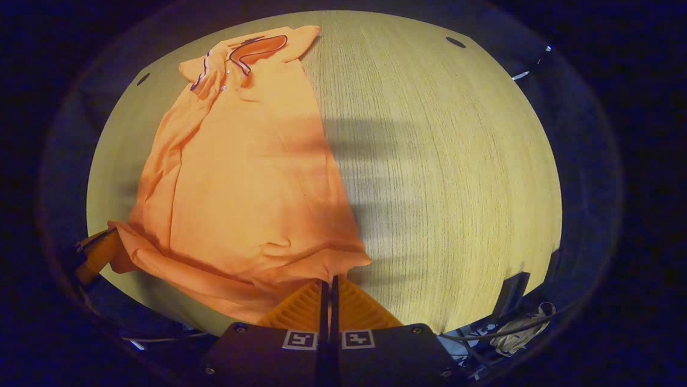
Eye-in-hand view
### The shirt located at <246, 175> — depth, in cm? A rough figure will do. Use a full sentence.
The depth at the shirt located at <246, 175> is 17 centimetres.

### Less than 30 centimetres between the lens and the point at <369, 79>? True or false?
true

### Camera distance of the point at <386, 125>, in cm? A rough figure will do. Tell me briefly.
The depth of the point at <386, 125> is 19 centimetres.

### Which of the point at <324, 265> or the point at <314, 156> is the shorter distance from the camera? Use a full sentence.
For the point at <324, 265> versus the point at <314, 156>, closer to the camera is the point at <324, 265>.

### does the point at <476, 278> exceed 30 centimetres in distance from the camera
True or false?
false

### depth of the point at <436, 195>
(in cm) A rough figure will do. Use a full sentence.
The distance between the lens and the point at <436, 195> is 18 centimetres.

